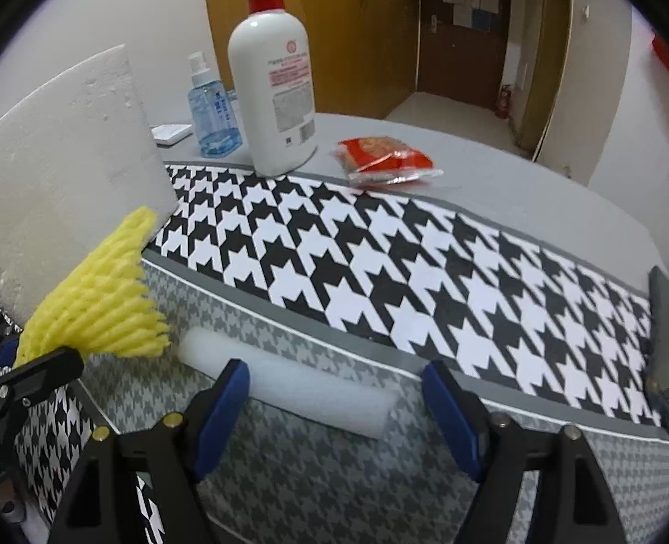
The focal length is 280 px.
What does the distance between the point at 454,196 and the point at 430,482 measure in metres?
0.192

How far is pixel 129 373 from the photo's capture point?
0.394 feet

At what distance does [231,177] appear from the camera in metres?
0.237

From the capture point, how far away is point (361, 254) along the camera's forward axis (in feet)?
0.538

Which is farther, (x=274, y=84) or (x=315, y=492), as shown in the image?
(x=274, y=84)

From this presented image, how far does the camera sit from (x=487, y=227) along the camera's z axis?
175mm

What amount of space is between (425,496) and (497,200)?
213 millimetres

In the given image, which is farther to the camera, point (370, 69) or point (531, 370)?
point (370, 69)

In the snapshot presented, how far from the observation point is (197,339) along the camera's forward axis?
12.6 cm

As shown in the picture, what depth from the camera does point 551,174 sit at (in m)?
0.231

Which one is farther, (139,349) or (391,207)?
(391,207)

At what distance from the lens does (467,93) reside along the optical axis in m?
2.606

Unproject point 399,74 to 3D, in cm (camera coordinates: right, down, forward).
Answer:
(62.5, -194.4, 215.8)

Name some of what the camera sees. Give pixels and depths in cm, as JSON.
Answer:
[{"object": "white foam tube", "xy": [290, 384], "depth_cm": 11.1}, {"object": "table", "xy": [494, 162], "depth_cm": 23.6}, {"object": "open houndstooth box", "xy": [426, 262], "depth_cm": 15.7}]

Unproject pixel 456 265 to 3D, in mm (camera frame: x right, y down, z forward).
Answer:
(73, -4, 155)

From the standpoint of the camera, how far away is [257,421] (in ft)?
0.349

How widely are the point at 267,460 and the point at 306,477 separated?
0.018m
